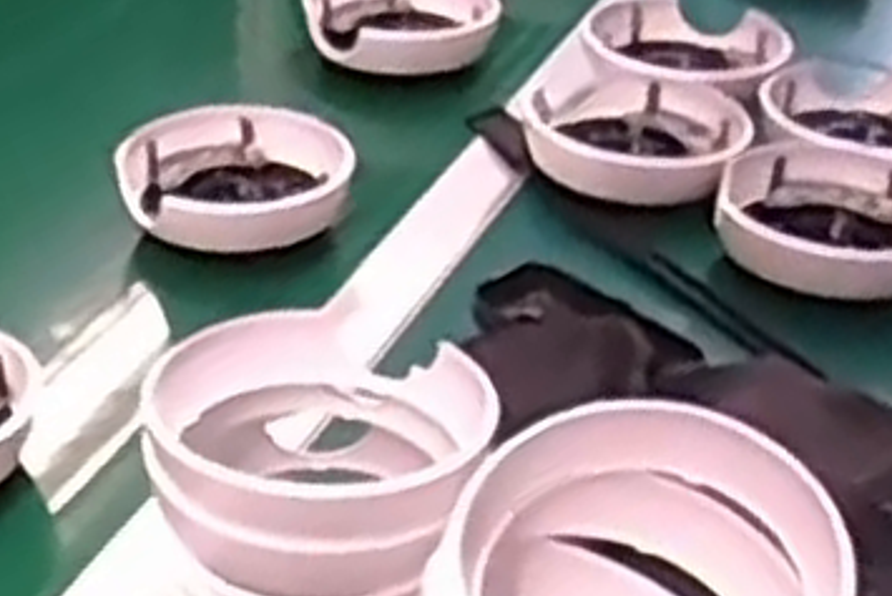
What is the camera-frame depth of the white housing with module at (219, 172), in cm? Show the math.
Opposite edges: (113, 172), (355, 172)
Real size across the view ≈ 12.3 cm
Size in pixels = 355 - 113 = 242 px
Focal length ≈ 1710 px
Distance from the camera = focal length · real size / size in pixels = 1710 · 12.3 / 242 = 86.9 cm
